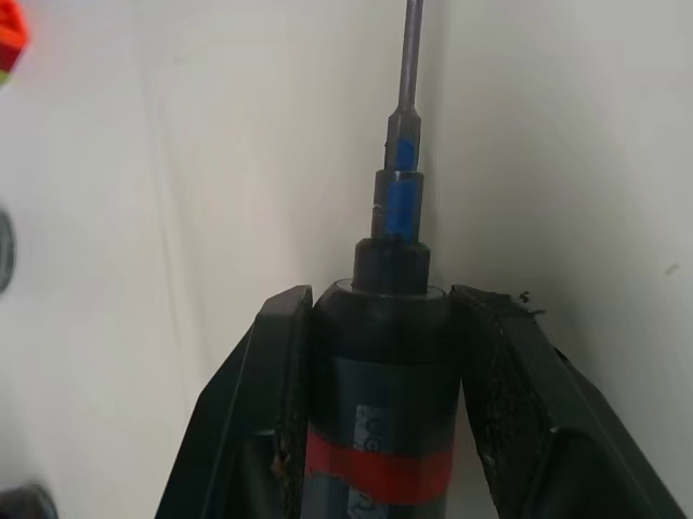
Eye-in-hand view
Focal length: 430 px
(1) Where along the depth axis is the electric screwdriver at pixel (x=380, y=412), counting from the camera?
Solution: 3.1 inches
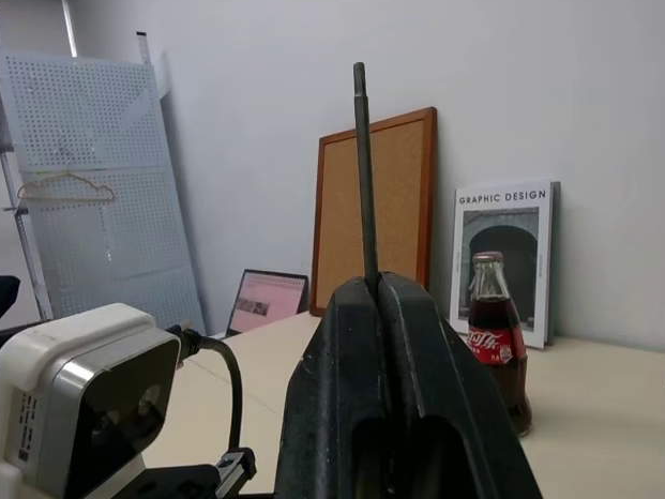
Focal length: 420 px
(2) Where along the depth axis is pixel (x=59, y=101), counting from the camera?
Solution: 52.4 inches
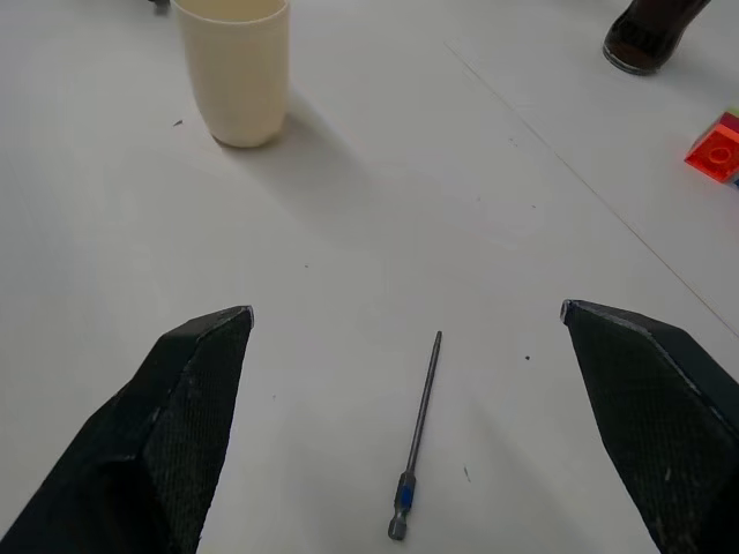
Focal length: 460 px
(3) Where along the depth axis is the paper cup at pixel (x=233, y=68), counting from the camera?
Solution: 9.3 inches
